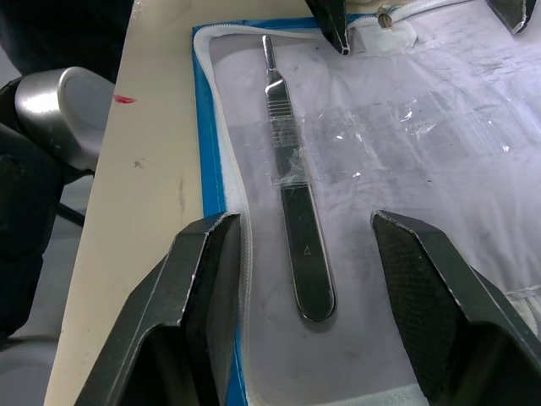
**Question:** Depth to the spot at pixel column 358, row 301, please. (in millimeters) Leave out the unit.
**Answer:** 94

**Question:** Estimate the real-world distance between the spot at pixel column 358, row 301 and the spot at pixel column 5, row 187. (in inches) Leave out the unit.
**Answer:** 8.6

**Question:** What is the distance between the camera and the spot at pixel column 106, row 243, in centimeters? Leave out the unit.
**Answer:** 10.6

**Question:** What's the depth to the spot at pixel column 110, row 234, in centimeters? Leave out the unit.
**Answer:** 10.7

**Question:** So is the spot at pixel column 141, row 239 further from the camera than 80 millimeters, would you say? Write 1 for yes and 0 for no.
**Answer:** 1

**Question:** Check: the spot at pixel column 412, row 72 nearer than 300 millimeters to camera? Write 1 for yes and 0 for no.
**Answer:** 1

